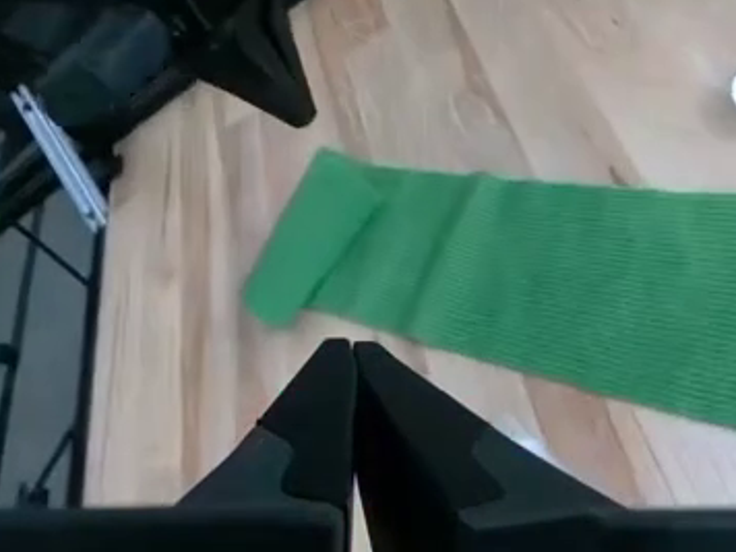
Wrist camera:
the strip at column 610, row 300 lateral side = Right.
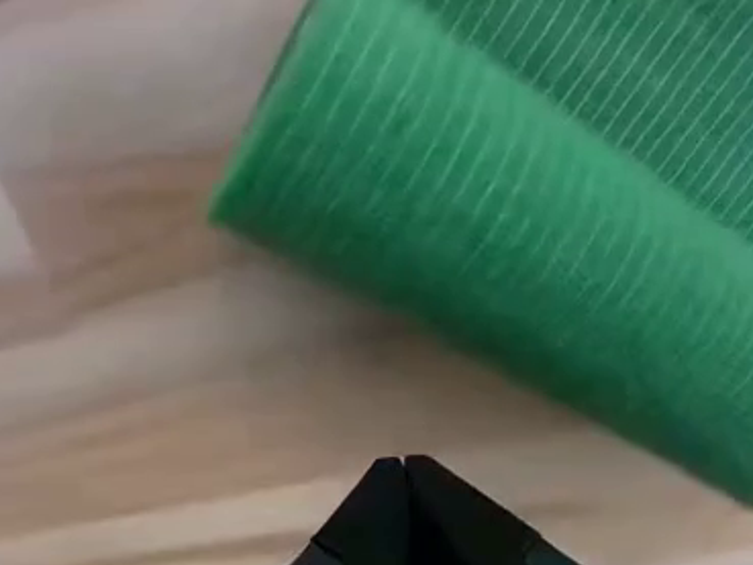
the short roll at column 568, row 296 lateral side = Right.
